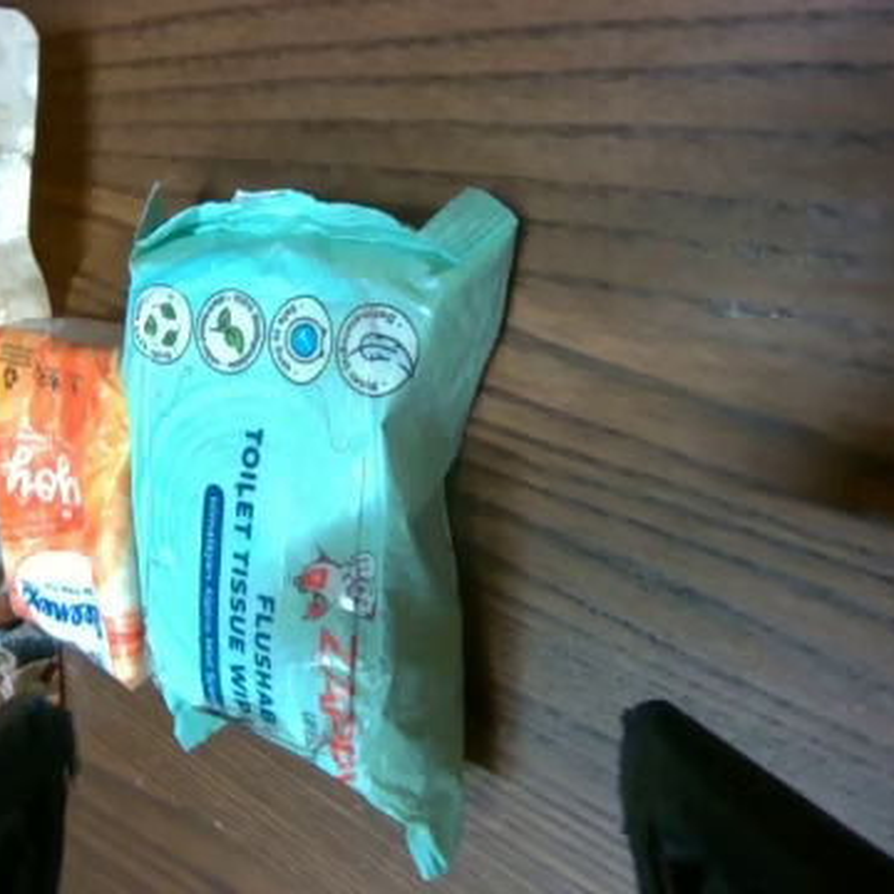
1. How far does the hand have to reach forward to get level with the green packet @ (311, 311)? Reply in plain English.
The approach depth from the fingertips to the green packet @ (311, 311) is about 54 millimetres.
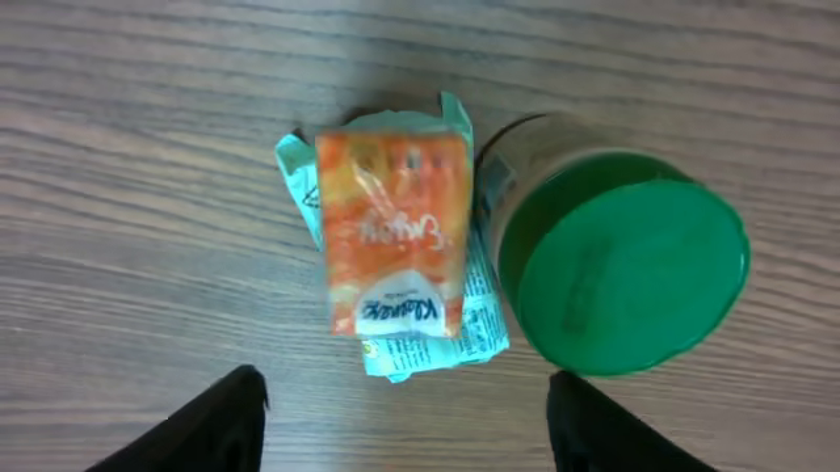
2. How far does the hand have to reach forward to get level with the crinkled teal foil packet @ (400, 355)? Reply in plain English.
The approach depth from the fingertips to the crinkled teal foil packet @ (400, 355) is about 77 millimetres.
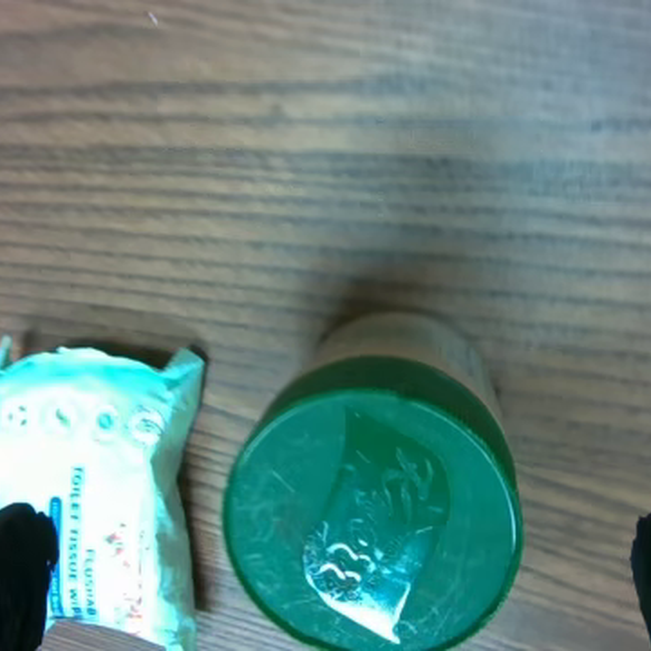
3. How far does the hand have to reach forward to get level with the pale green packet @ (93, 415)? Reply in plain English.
The approach depth from the fingertips to the pale green packet @ (93, 415) is about 96 millimetres.
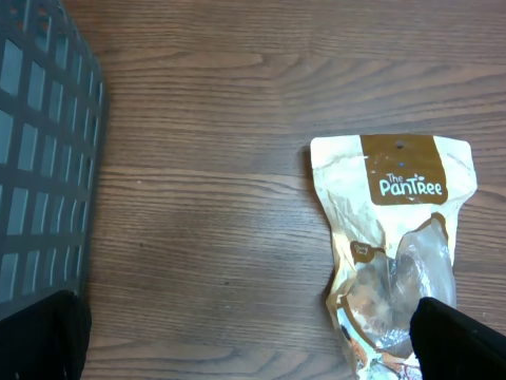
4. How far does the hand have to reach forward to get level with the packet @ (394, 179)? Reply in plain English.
The approach depth from the fingertips to the packet @ (394, 179) is about 192 millimetres.
